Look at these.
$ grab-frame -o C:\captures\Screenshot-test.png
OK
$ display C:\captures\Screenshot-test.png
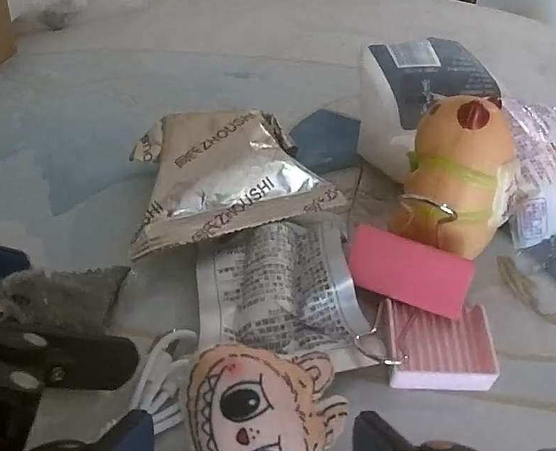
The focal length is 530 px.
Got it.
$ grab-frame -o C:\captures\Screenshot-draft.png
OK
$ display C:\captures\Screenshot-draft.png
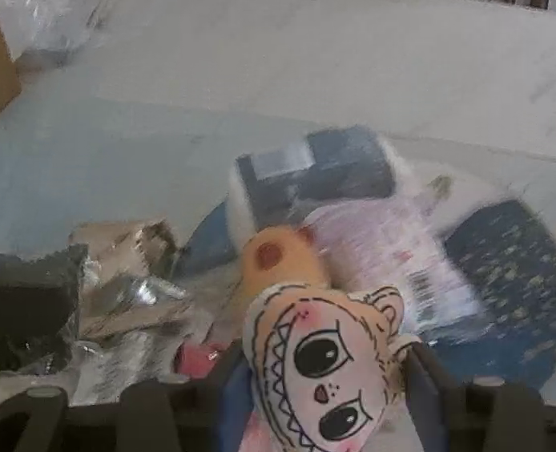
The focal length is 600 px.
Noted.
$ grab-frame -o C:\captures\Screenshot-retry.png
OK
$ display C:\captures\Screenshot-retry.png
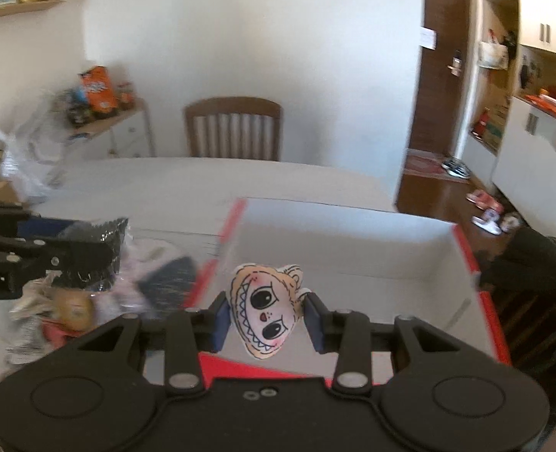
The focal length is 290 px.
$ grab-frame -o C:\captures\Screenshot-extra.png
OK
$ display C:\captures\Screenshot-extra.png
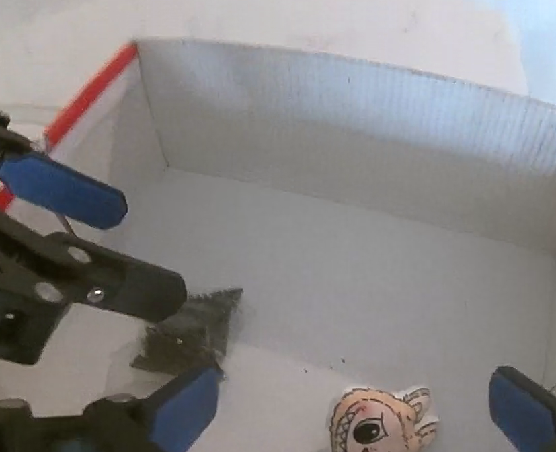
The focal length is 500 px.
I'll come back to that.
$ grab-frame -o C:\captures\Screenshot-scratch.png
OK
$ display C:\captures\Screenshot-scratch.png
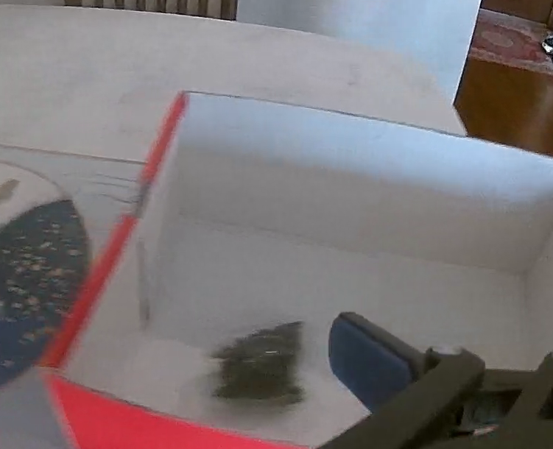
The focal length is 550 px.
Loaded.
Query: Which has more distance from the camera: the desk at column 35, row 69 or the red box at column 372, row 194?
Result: desk
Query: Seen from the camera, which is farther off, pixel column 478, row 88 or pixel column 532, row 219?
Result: pixel column 478, row 88
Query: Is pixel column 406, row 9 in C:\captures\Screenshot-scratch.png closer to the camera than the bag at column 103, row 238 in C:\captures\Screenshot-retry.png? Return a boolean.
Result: false
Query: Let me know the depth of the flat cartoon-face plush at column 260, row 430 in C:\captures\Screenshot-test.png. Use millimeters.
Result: 122
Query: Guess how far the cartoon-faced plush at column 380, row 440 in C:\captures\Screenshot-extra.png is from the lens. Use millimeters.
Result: 196
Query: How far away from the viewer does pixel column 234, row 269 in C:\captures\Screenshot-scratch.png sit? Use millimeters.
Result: 377
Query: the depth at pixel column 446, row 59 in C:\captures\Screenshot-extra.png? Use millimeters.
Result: 426
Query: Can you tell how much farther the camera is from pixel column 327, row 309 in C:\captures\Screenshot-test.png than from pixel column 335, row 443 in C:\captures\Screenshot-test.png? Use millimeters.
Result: 36
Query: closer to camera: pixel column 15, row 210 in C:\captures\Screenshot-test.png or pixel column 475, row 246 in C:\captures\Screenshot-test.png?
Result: pixel column 475, row 246 in C:\captures\Screenshot-test.png
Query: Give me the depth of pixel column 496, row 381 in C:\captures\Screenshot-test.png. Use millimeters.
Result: 191
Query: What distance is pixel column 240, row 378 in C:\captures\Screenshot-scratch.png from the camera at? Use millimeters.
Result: 312
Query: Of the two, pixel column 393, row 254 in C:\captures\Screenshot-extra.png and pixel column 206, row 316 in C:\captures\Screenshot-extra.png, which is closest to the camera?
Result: pixel column 206, row 316 in C:\captures\Screenshot-extra.png
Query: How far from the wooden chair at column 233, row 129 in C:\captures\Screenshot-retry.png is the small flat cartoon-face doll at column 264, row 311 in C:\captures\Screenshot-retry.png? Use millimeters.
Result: 1279
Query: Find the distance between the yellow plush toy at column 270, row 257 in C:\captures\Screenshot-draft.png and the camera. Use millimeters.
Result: 275
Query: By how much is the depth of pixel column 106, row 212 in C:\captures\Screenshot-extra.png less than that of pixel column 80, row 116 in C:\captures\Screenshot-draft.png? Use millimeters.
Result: 343
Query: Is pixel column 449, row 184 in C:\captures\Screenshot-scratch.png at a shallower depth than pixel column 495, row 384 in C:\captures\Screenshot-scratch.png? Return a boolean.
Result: false
